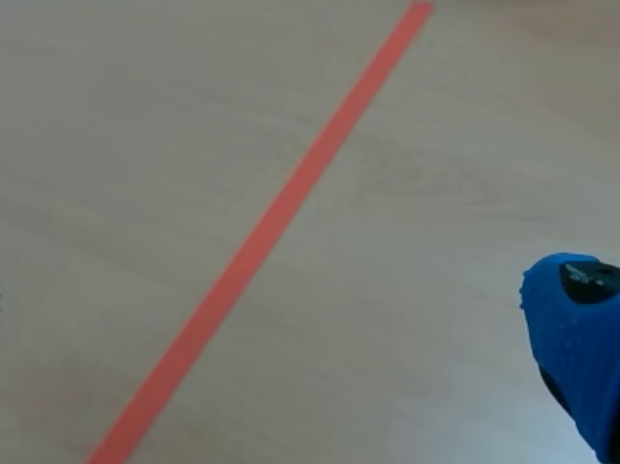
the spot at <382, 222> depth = 17in
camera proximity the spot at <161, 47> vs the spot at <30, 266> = The spot at <30, 266>
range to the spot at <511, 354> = 14in
